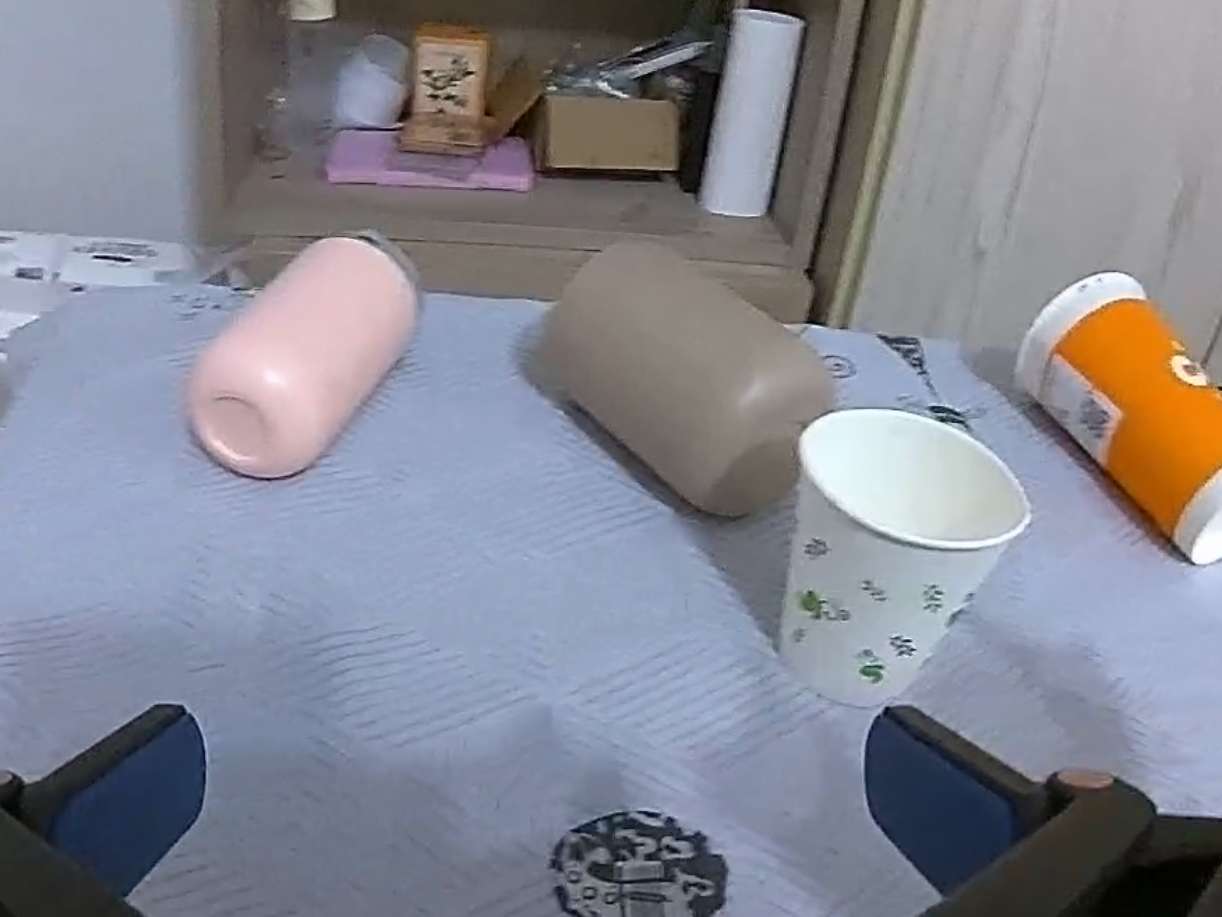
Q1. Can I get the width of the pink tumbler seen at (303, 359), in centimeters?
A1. My estimate is 6.1 cm.

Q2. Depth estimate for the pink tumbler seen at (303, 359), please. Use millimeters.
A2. Maybe 375 mm.

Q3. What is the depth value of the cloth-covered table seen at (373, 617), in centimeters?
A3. Looks like 34.3 cm.

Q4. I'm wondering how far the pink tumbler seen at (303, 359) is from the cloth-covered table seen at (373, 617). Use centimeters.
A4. 10.0 cm

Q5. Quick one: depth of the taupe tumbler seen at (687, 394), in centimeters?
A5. 37.7 cm from the camera.

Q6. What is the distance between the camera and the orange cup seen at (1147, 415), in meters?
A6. The orange cup seen at (1147, 415) sits about 0.417 m away.

